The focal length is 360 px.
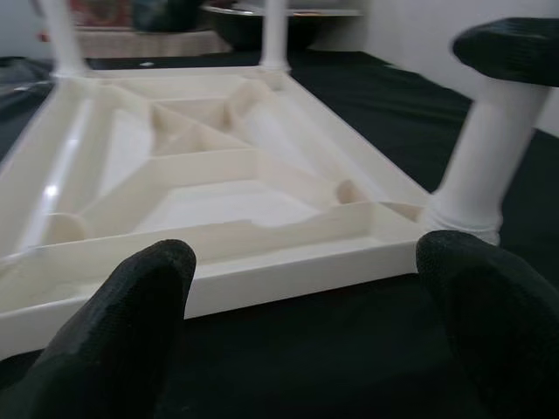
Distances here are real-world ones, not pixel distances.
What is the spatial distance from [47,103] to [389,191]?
39.7cm

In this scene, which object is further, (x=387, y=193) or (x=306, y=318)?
(x=387, y=193)

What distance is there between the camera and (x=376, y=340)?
217 mm

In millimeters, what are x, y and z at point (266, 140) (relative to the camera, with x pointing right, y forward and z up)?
(-19, 434, 81)

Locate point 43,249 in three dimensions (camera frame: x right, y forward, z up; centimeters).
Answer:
(-14.9, 21.9, -2.6)

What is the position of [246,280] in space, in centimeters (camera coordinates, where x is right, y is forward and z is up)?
(-2.3, 22.4, -4.6)

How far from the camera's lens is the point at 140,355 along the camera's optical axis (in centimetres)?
6.8

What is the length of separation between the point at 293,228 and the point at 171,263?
190 mm

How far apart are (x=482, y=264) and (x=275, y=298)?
0.174 meters

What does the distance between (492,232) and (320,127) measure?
0.863 ft

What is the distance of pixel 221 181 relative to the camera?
354 millimetres

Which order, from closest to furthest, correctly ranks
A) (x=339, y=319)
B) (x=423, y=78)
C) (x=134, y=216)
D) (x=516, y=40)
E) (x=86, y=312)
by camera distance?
(x=86, y=312)
(x=516, y=40)
(x=339, y=319)
(x=134, y=216)
(x=423, y=78)

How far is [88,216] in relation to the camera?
0.254 metres

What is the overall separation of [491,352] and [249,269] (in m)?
0.164

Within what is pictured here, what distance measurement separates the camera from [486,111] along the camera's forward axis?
209 mm

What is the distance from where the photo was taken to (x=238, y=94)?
1.689 ft

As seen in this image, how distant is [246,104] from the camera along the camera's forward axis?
52.1 centimetres

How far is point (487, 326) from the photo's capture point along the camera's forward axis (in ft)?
0.235

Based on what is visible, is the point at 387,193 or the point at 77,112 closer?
the point at 387,193

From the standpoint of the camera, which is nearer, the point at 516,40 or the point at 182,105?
the point at 516,40

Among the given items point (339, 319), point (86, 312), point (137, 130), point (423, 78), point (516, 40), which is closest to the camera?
point (86, 312)

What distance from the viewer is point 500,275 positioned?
7.0cm

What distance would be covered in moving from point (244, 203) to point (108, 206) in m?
0.112
